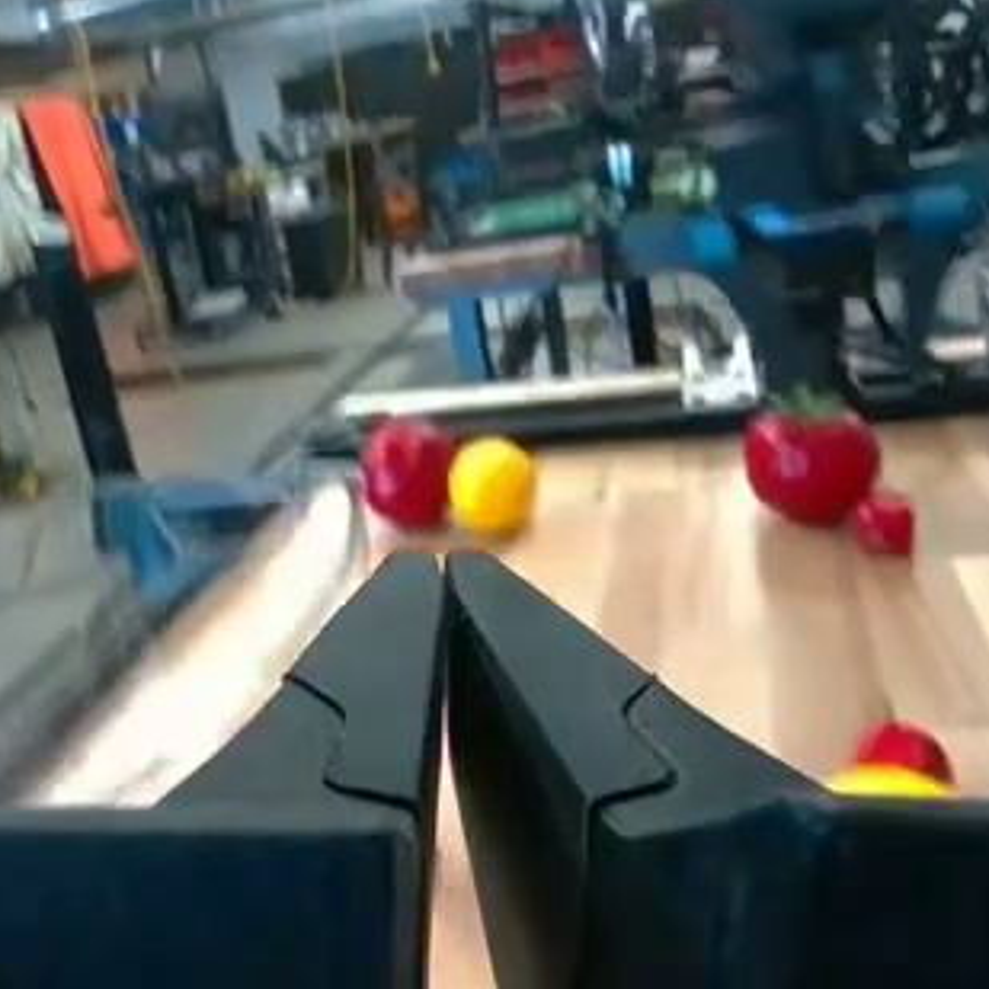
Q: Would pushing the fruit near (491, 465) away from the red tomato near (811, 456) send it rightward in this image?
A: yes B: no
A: B
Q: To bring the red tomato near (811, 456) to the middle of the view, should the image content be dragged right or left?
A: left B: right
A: A
